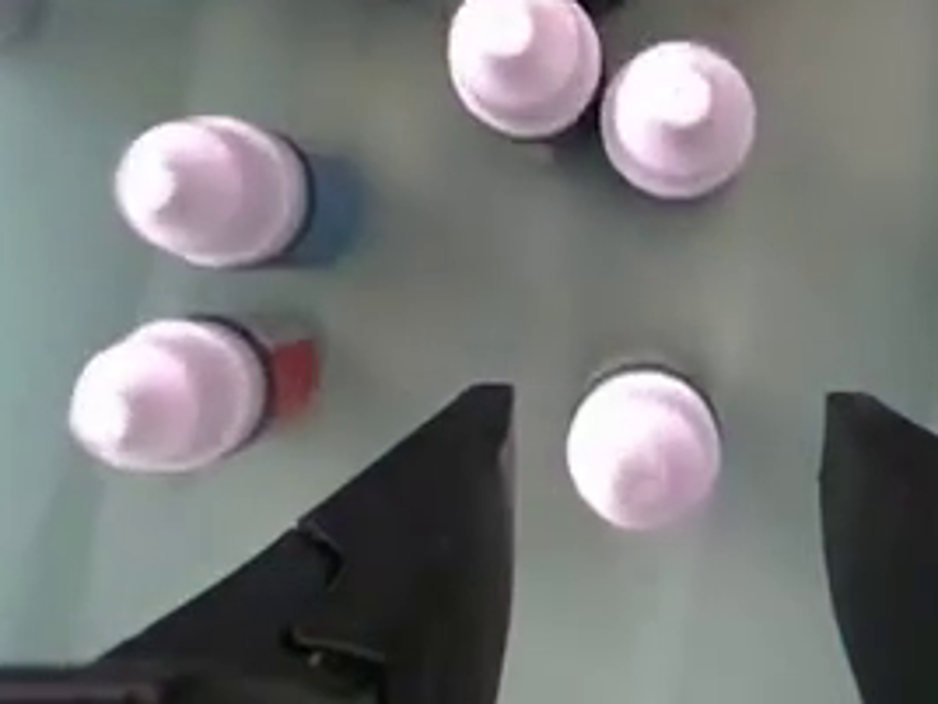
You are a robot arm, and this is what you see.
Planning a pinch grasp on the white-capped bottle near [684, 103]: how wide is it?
0.017 m or so.
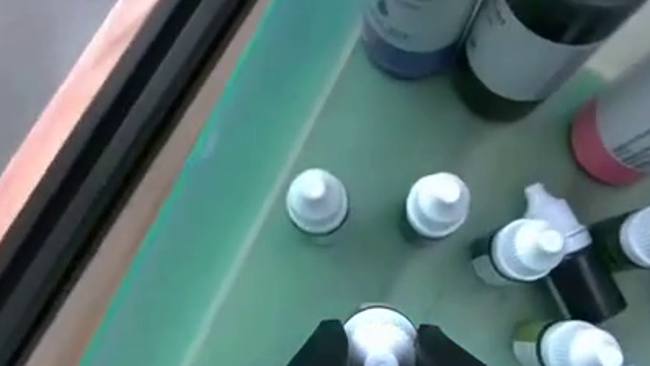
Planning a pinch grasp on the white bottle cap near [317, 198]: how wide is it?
0.017 m or so.
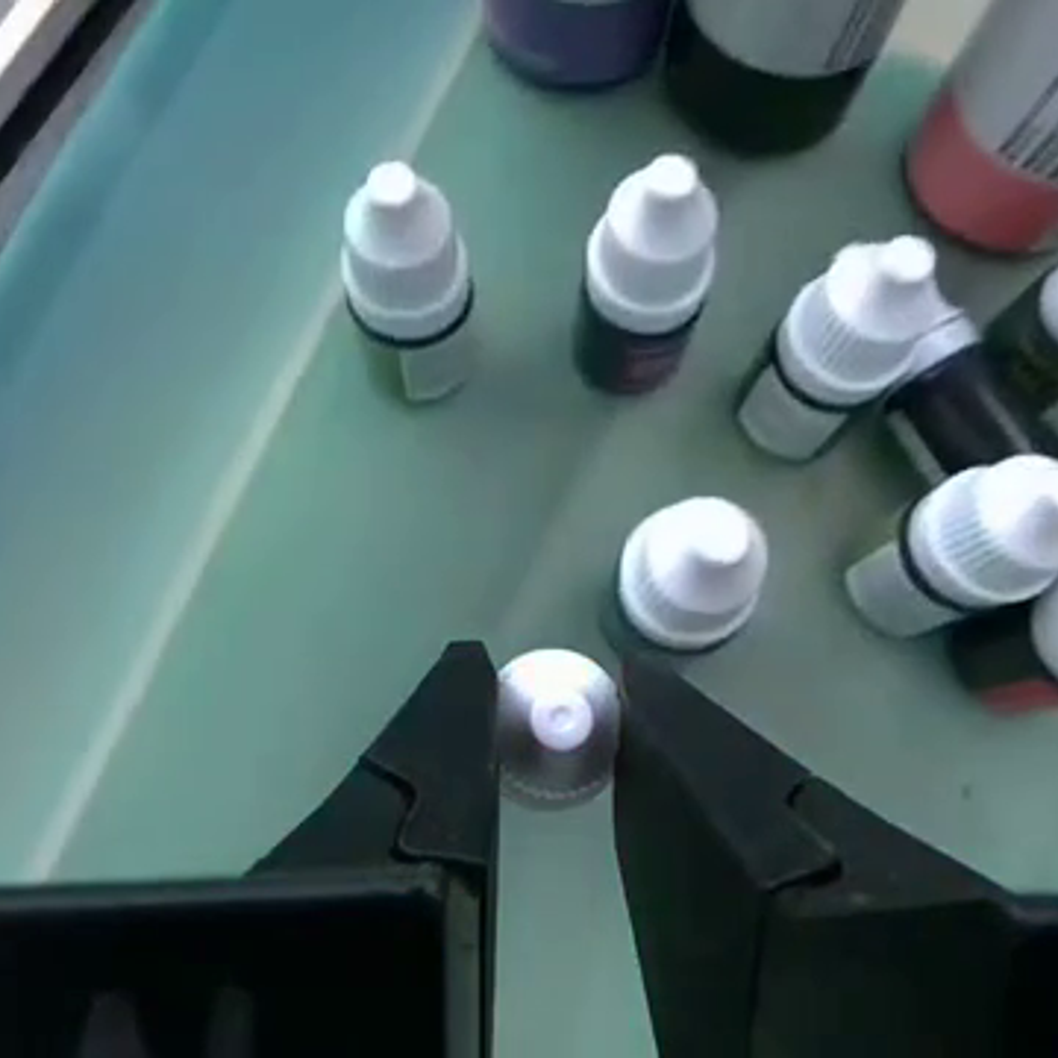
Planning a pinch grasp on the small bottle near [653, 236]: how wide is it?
0.017 m or so.
